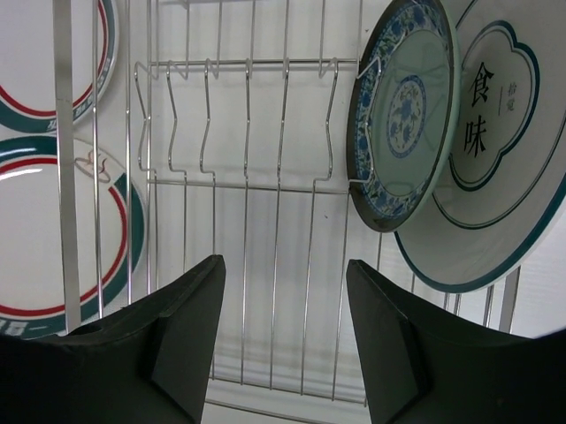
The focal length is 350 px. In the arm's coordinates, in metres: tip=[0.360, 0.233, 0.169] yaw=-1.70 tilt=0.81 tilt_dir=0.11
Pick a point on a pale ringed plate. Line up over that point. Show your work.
Pale ringed plate: pixel (504, 159)
Where the gripper would land: (331, 225)
Offset right in the image ≈ 0.100 m
Offset up in the image ≈ 0.047 m
Image right, in the arm's axes = (cos(yaw), sin(yaw)) = (cos(-1.70), sin(-1.70)) = (-0.129, -0.992)
Image up, in the arm's axes = (-sin(yaw), cos(yaw)) = (0.992, -0.129)
Move = offset right · image right + offset up · image up = 0.100 · (-0.129, -0.992) + 0.047 · (0.992, -0.129) = (0.034, -0.105) m
Target = tip + move = (0.360, 0.233) + (0.034, -0.105) = (0.394, 0.128) m
Length of the move = √(0.034² + (-0.105)²) = 0.110 m
Already lined up (within 0.02 m)? 0.110 ≥ 0.02, so no
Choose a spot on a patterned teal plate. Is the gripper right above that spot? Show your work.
Patterned teal plate: pixel (402, 115)
Where the gripper would land: (331, 225)
Offset right in the image ≈ 0.056 m
Offset up in the image ≈ 0.082 m
Image right, in the arm's axes = (cos(yaw), sin(yaw)) = (cos(-1.70), sin(-1.70)) = (-0.129, -0.992)
Image up, in the arm's axes = (-sin(yaw), cos(yaw)) = (0.992, -0.129)
Move = offset right · image right + offset up · image up = 0.056 · (-0.129, -0.992) + 0.082 · (0.992, -0.129) = (0.074, -0.066) m
Target = tip + move = (0.360, 0.233) + (0.074, -0.066) = (0.434, 0.167) m
Length of the move = √(0.074² + (-0.066)²) = 0.099 m
Lined up (within 0.02 m)? 0.099 ≥ 0.02, so no
